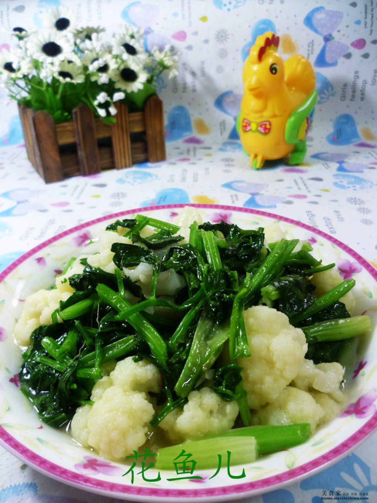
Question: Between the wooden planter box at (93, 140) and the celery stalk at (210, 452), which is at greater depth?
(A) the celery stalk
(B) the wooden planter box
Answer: (B) the wooden planter box

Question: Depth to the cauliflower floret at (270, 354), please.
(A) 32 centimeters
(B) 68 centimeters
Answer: (A) 32 centimeters

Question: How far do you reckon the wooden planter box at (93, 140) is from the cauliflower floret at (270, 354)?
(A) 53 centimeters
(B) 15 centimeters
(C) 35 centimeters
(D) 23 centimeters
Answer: (C) 35 centimeters

